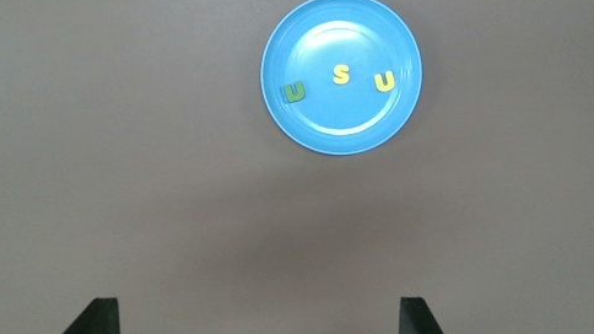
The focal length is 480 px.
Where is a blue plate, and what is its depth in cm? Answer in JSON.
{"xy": [340, 73], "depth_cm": 60.2}
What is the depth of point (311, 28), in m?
0.595
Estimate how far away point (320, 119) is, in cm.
60.8
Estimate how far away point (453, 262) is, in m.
0.638
